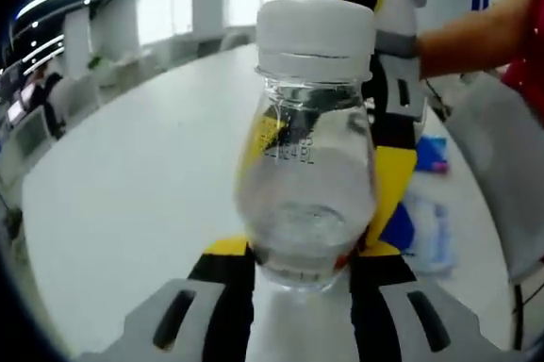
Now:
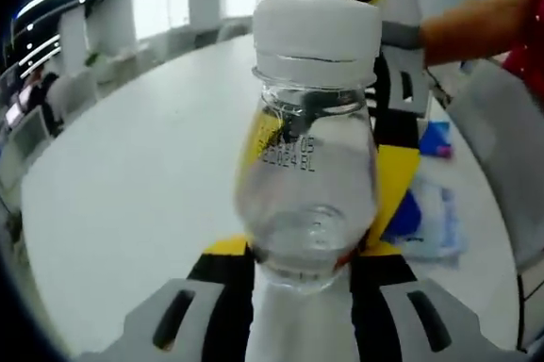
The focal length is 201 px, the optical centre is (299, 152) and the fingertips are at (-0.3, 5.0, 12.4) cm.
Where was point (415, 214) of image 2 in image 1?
[408, 230]
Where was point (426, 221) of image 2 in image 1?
[419, 236]
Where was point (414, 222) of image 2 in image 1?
[407, 237]
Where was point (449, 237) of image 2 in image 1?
[442, 253]
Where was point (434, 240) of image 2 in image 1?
[426, 256]
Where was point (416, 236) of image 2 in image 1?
[408, 251]
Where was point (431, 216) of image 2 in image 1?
[424, 232]
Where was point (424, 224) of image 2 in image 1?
[417, 240]
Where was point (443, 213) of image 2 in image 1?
[436, 229]
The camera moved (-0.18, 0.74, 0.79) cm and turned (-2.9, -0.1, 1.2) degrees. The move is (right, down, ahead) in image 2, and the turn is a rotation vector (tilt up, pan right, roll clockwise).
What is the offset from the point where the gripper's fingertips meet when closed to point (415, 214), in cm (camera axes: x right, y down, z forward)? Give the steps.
Match in image 1: (408, 230)
Lens distortion: too large to triangulate
Estimated depth ≈ 17.8 cm
Right of the camera ≈ 12.2 cm
Down from the camera ≈ 6.5 cm
From the fingertips = (right, down, depth) − fingertips = (12.2, 6.5, 17.8) − (-0.3, 5.0, 12.4) = (12.5, 1.5, 5.4) cm
Would closing now pinch that exact spot? no
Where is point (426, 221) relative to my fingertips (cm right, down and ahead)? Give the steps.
Match in image 1: (419, 236)
Lens distortion: too large to triangulate
Estimated depth ≈ 17.5 cm
Right of the camera ≈ 13.7 cm
Down from the camera ≈ 7.4 cm
From the fingertips = (right, down, depth) − fingertips = (13.7, 7.4, 17.5) − (-0.3, 5.0, 12.4) = (14.0, 2.4, 5.1) cm
Would closing now pinch that exact spot? no
